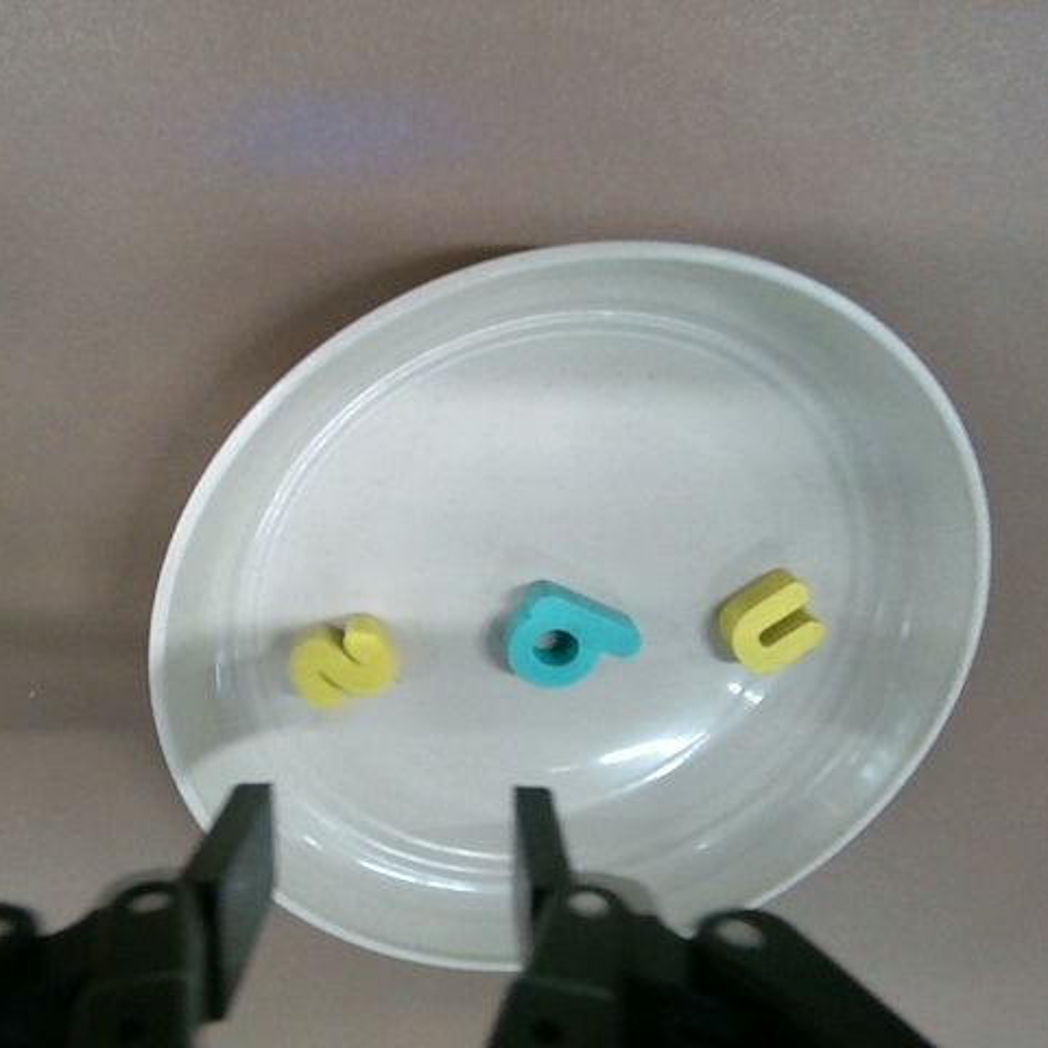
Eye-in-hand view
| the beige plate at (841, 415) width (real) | 0.192 metres. |
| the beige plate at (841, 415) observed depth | 0.193 metres. |
